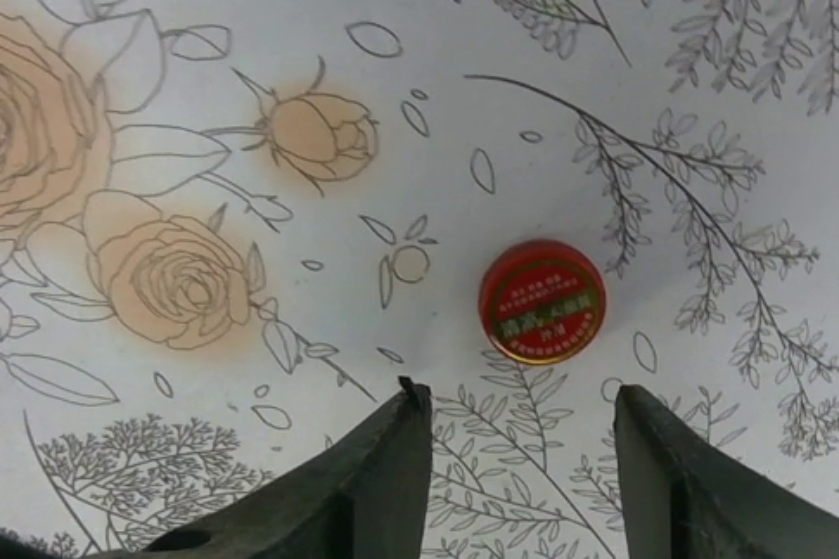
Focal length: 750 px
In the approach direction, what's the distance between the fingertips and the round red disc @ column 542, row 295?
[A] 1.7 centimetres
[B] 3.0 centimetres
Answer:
A
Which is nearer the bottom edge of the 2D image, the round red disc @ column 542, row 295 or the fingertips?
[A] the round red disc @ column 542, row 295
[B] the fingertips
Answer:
B
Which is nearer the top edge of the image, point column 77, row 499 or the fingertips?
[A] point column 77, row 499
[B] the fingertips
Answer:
B
